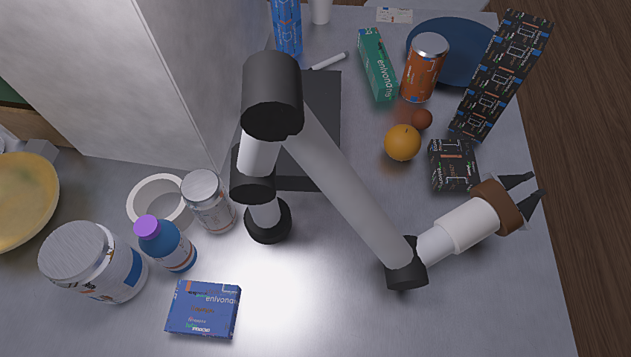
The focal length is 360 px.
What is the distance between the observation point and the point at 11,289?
0.548 metres

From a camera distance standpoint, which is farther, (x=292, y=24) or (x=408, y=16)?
(x=408, y=16)

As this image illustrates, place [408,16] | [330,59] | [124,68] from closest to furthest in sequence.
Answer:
[124,68] < [330,59] < [408,16]

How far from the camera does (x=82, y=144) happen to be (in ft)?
2.078

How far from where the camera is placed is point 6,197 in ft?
2.039

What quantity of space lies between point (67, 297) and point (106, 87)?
323 millimetres

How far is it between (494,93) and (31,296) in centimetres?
78.3

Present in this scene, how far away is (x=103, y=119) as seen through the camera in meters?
0.548

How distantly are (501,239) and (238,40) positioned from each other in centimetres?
56.2

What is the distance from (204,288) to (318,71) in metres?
0.440

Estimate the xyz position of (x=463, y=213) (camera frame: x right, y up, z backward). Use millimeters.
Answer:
(207, -49, -500)

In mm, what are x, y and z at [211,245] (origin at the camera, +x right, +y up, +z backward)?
(-168, -109, -578)

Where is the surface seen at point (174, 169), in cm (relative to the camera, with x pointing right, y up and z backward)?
(-25.7, 1.6, -65.0)

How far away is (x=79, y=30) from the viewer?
396mm

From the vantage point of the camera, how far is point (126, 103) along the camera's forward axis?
1.642 ft

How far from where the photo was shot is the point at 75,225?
45.5 cm

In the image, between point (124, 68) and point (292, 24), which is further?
point (292, 24)

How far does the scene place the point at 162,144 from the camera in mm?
584

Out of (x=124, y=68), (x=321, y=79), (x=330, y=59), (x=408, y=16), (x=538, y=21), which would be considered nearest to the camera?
(x=124, y=68)

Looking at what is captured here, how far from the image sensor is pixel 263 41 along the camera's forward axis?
793 millimetres

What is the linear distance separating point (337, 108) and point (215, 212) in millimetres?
285

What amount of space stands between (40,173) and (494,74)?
77.2 cm

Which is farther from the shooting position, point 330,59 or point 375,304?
point 330,59
